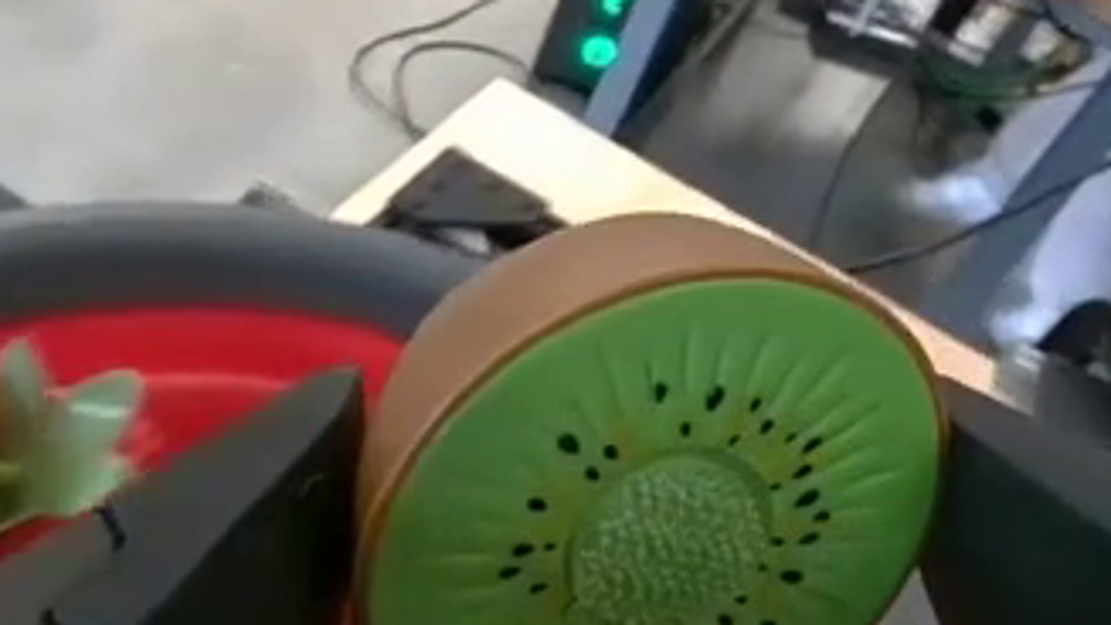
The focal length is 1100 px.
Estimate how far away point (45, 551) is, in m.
0.07
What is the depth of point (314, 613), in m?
0.09
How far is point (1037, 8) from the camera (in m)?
1.30
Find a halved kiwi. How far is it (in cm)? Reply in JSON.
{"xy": [650, 460], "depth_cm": 8.3}
